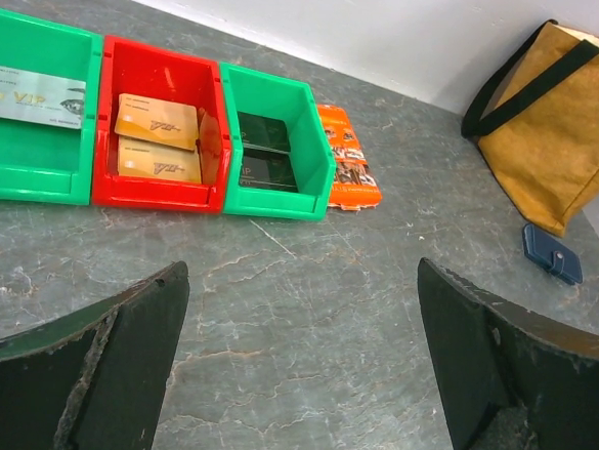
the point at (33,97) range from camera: 16.1 in.
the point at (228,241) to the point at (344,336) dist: 6.3 in.
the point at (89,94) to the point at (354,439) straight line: 15.7 in.
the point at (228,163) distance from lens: 15.8 in.
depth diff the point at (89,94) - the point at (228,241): -2.6 in.
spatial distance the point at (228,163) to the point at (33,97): 8.4 in.
